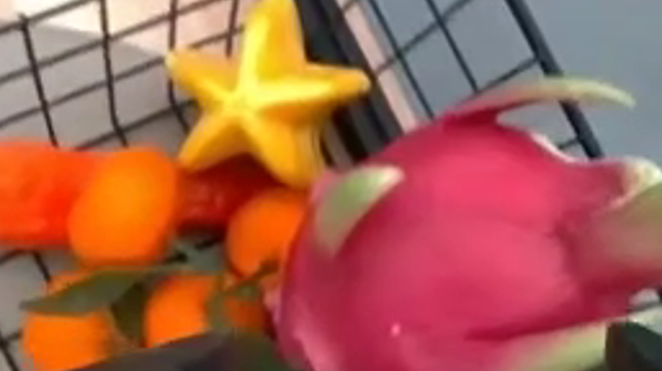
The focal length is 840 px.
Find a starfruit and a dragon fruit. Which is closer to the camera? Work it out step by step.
Starfruit: at (261, 86), depth ≈ 24.9 cm
Dragon fruit: at (467, 274), depth ≈ 17.2 cm
Comparison: 17.2 < 24.9
Closer: dragon fruit
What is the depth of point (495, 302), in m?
0.17
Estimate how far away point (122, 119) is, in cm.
34.8
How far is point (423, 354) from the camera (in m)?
0.18
